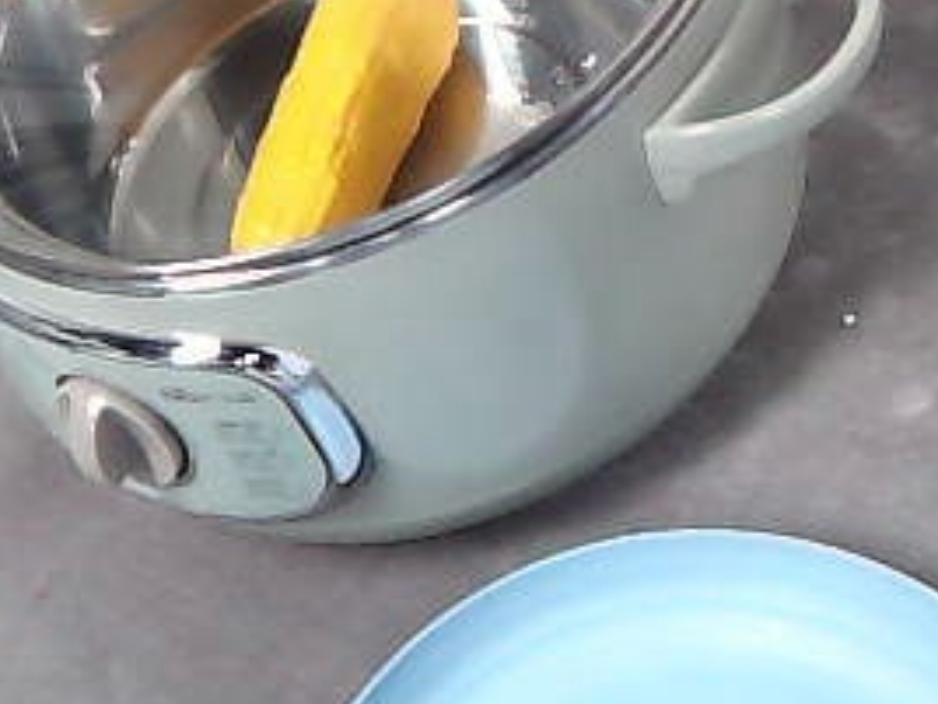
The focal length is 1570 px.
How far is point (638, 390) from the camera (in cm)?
41.7
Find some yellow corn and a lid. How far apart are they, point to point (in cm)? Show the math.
Yellow corn: at (383, 26), depth: about 46.7 cm
Lid: at (89, 57), depth: about 48.8 cm
Gap in the image plane: about 9.1 cm
Depth gap = 48.8 - 46.7 = 2.1 cm
Straight-line distance = sqrt(gap in the image plane^2 + depth gap^2) = sqrt(9.1^2 + 2.1^2) = 9.3 cm
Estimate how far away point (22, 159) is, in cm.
44.8
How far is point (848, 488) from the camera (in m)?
0.433
